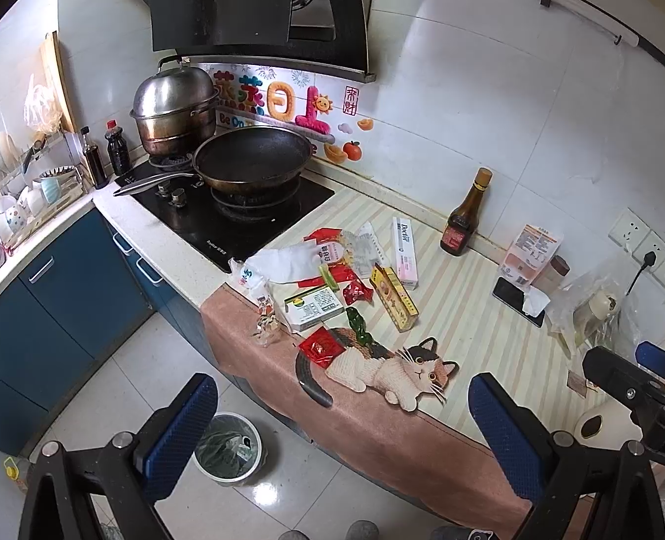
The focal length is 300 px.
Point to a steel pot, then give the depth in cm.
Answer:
(173, 114), 71.4 cm

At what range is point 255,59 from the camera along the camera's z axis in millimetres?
669

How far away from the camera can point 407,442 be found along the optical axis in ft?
1.395

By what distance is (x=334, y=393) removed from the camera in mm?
478

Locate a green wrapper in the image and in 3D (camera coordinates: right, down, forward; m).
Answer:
[358, 327], at (0.049, 0.107, 0.559)

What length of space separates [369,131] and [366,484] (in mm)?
1241

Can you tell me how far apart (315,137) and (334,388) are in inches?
28.28

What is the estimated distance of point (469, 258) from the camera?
73.5cm

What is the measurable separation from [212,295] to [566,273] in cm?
82.1

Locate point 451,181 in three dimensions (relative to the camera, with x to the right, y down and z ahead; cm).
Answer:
(29.8, -22.5, 69.3)

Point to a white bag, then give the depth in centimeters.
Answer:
[286, 261], 62.4 centimeters

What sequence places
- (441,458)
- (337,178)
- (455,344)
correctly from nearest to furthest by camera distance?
(441,458), (455,344), (337,178)

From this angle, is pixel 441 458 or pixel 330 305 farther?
pixel 330 305

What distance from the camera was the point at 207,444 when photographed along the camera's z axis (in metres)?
0.869

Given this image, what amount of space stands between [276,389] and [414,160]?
63.4 centimetres

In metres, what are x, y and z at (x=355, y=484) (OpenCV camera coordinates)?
(0.087, 0.843, 0.964)

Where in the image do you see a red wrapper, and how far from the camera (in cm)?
[321, 347], 52.7 cm

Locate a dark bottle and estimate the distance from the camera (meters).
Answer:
(463, 217), 0.659 meters

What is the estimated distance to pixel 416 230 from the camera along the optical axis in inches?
30.87

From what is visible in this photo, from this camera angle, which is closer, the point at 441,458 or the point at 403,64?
the point at 441,458

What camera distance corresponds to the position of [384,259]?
0.701 meters

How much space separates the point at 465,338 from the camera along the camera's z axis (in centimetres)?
56.9

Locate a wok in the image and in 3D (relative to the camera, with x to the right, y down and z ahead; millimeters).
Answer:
(251,161), at (-225, -303, 781)
